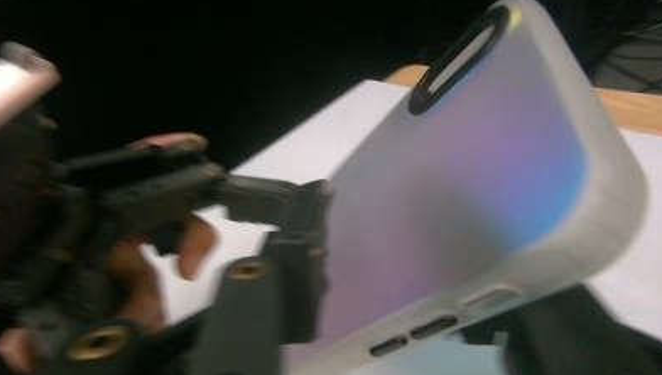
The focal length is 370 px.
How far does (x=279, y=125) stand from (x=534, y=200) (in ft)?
3.917

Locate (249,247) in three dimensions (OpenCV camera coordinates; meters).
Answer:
(-0.090, 0.067, 0.409)

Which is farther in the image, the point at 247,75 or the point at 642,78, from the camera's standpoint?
the point at 642,78

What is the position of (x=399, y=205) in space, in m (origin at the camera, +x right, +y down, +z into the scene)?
(0.022, 0.006, 0.116)

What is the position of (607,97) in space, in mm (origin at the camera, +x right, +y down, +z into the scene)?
(321, -105, 417)

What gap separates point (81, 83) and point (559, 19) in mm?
1488

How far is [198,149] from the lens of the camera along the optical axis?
0.181m

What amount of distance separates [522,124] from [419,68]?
0.612m

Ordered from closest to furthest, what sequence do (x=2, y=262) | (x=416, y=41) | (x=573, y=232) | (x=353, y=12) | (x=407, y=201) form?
1. (x=573, y=232)
2. (x=407, y=201)
3. (x=2, y=262)
4. (x=353, y=12)
5. (x=416, y=41)

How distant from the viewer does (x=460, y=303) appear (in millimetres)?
71

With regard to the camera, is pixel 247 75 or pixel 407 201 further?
pixel 247 75

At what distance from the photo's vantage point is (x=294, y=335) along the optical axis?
86 mm

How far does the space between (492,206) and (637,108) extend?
17.39 inches

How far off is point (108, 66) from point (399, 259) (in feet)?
3.237

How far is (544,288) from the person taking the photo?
0.062 meters

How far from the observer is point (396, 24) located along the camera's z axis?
56.79 inches

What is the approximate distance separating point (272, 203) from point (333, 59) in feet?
4.020

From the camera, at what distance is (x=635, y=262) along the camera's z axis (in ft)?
0.814

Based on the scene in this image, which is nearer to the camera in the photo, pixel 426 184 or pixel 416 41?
pixel 426 184

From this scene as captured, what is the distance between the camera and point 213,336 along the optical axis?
0.199 feet

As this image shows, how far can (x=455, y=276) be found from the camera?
0.072 metres

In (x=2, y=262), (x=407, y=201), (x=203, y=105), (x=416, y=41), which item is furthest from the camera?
(x=416, y=41)

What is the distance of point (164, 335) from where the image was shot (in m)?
0.066
